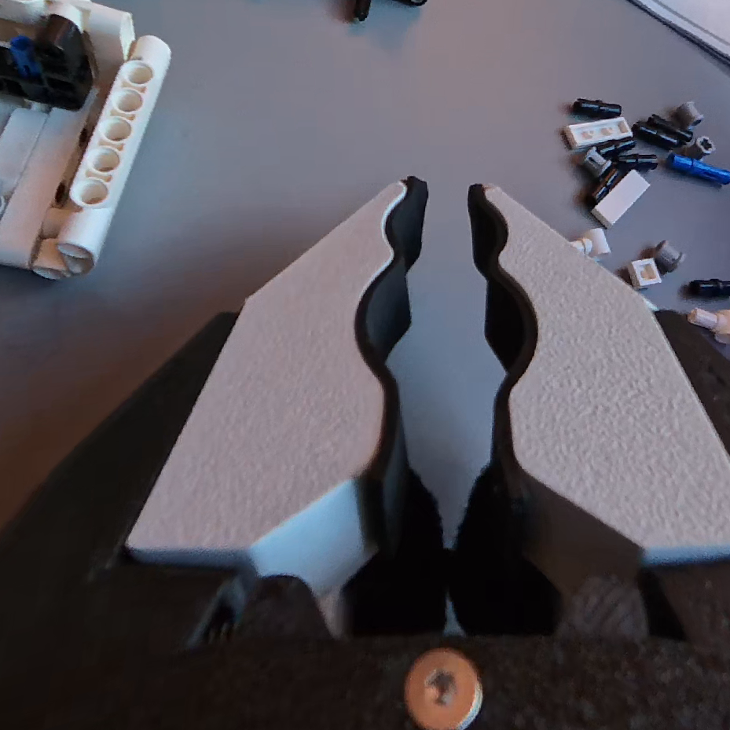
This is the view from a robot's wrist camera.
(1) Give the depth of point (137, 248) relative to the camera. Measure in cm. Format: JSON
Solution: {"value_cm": 15.9}
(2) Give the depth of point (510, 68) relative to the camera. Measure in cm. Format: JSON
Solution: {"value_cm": 19.4}
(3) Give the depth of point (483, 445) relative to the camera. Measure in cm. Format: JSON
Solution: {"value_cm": 16.2}
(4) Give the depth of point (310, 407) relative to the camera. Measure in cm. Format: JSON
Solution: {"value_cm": 8.3}
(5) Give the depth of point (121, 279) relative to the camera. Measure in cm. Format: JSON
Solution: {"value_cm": 15.7}
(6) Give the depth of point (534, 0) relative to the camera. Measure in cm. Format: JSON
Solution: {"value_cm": 20.5}
